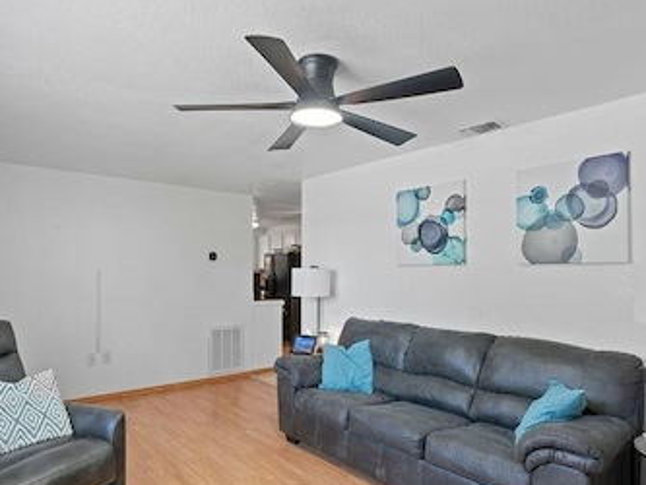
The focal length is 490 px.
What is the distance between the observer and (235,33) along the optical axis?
2.13 m

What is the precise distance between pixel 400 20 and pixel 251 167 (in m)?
2.83

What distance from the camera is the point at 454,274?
3.84 metres

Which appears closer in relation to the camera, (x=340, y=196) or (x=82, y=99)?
(x=82, y=99)

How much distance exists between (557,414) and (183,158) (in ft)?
11.2

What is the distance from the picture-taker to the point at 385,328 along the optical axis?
13.0ft

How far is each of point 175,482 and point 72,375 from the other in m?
2.34

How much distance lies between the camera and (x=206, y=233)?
19.2 ft

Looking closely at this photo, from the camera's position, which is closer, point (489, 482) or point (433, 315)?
point (489, 482)

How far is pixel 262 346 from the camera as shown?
6303 mm

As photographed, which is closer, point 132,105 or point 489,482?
point 489,482

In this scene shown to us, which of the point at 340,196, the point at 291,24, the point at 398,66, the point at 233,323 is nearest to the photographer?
the point at 291,24

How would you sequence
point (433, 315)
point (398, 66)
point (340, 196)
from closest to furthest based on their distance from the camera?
point (398, 66), point (433, 315), point (340, 196)

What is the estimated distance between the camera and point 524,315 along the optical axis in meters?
3.39

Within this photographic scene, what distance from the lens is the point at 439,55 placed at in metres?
2.35

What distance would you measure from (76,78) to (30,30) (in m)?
0.50

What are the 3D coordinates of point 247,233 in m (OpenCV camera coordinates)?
(-0.98, -0.09, 6.24)

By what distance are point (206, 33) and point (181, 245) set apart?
3.81 meters

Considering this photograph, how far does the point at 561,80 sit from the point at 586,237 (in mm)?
985

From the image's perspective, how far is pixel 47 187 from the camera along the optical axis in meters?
4.71

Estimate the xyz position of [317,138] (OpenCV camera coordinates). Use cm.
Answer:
(-5, -77, 376)

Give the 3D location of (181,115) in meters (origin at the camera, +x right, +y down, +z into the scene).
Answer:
(-0.91, -0.80, 3.15)

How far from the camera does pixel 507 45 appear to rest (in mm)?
2289
